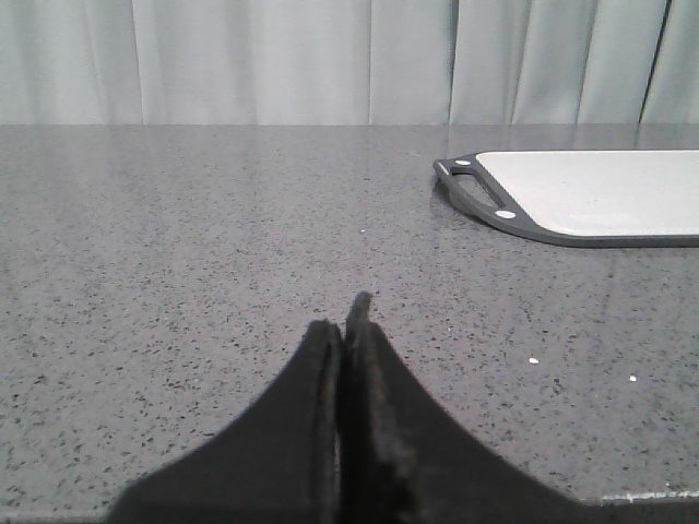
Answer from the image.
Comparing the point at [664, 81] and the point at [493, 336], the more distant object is the point at [664, 81].
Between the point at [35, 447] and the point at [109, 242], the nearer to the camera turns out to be the point at [35, 447].
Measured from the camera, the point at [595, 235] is 38.5 centimetres away.
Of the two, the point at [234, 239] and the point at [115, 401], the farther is the point at [234, 239].
